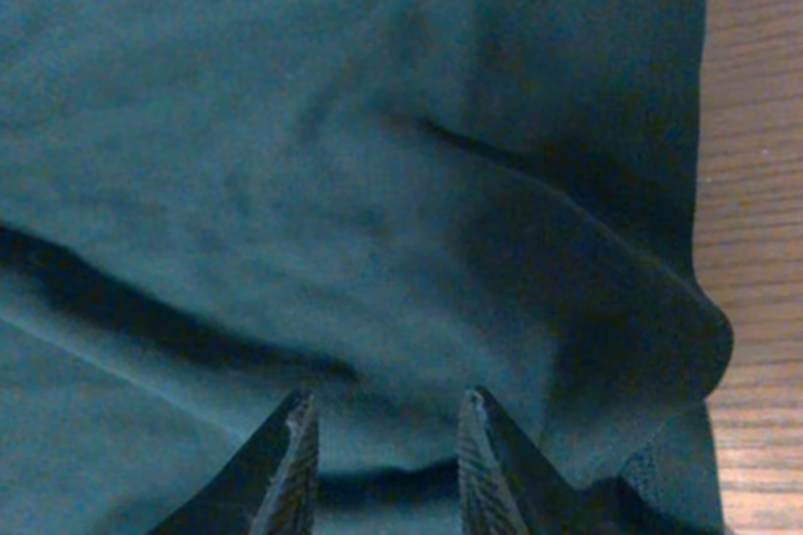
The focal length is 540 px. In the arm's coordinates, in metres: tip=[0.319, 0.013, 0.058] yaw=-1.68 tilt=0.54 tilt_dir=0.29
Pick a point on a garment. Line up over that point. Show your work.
Garment: pixel (270, 166)
Going straight down, the gripper lands at: (441, 366)
Offset right in the picture ≈ -0.056 m
Offset up in the picture ≈ 0.061 m
Picture right, in the arm's axes = (cos(yaw), sin(yaw)) = (cos(-1.68), sin(-1.68)) = (-0.109, -0.994)
Picture up, in the arm's axes = (-sin(yaw), cos(yaw)) = (0.994, -0.109)
Move = offset right × picture right + offset up × picture up = -0.056 × (-0.109, -0.994) + 0.061 × (0.994, -0.109) = (0.067, 0.049) m
Goal = tip + move = (0.319, 0.013) + (0.067, 0.049) = (0.386, 0.062) m
Length of the move = √(0.067² + 0.049²) = 0.083 m
Already lined up (within 0.02 m)? 0.083 ≥ 0.02, so no
